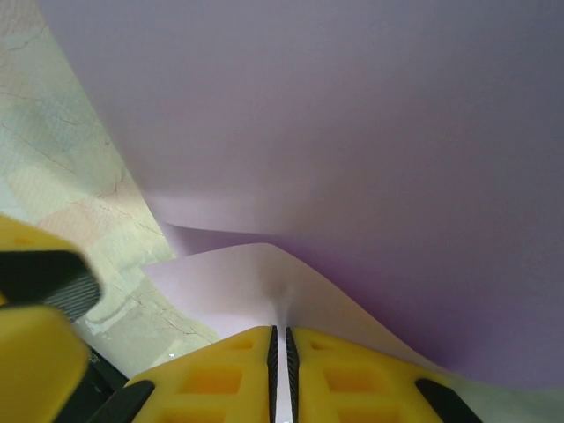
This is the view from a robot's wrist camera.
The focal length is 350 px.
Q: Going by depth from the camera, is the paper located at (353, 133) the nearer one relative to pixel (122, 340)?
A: yes
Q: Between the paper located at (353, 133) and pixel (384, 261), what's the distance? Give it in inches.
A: Best guess: 0.9 inches.
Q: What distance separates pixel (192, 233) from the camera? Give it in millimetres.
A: 97 millimetres.
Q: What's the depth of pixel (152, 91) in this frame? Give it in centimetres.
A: Depth: 7.5 centimetres.
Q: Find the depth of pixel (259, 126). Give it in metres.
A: Looks like 0.062 metres.
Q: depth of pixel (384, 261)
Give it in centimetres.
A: It's about 6.1 centimetres away.
